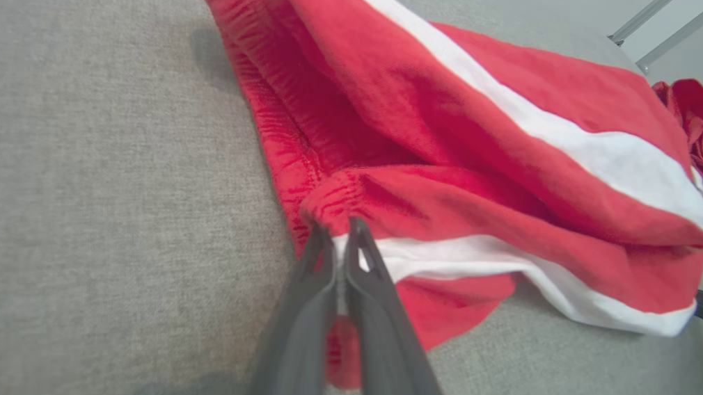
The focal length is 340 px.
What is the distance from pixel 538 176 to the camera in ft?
0.419

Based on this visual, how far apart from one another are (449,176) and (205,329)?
0.092 meters

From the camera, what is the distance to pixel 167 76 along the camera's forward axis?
12.4 cm

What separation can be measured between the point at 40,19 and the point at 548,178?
0.640ft

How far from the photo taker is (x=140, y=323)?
9.0 cm

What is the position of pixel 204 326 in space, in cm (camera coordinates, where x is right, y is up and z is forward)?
(-4.1, -3.6, 9.6)

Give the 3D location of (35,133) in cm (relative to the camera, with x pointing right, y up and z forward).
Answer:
(-9.5, 1.9, 9.7)

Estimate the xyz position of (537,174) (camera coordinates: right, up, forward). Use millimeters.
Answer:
(68, 9, 127)

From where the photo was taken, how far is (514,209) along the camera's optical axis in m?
0.138

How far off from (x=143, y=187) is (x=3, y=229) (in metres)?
0.035

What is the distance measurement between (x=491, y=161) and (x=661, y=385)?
17.9 cm

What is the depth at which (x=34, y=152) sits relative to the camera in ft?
0.312

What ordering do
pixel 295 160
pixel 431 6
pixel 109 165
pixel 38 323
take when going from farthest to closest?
1. pixel 431 6
2. pixel 295 160
3. pixel 109 165
4. pixel 38 323

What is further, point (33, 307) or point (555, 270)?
point (555, 270)

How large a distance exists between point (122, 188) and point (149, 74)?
0.047 meters

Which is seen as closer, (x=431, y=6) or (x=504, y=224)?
(x=504, y=224)

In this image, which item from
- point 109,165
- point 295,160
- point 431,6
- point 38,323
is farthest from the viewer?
point 431,6

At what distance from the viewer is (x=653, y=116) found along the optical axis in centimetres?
19.5

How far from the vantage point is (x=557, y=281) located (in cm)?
14.8

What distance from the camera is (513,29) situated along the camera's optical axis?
0.973ft

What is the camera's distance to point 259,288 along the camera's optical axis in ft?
0.349

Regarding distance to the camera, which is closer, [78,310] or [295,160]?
[78,310]

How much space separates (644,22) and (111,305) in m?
1.368
